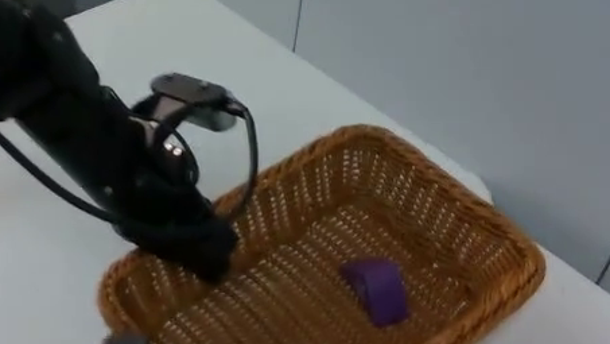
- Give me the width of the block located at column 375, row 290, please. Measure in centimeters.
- Roughly 3.9 cm.
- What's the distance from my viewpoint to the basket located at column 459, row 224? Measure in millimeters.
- About 684 mm from the camera.
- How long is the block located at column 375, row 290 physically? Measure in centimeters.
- Around 5.9 cm, longest side.
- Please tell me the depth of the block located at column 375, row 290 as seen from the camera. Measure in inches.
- Close to 26.1 in.
